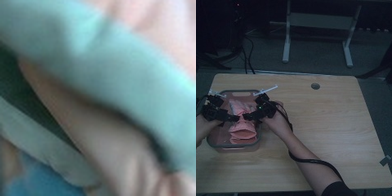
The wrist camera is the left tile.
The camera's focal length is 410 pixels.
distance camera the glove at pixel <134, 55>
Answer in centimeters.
7.9 cm.

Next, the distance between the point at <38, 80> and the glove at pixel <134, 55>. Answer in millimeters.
30 mm.

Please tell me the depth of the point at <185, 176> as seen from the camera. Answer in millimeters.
83 mm.

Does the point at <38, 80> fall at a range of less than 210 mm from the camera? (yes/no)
Yes.

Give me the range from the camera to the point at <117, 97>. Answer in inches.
3.3 in.

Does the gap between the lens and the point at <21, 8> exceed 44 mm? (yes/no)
Yes.

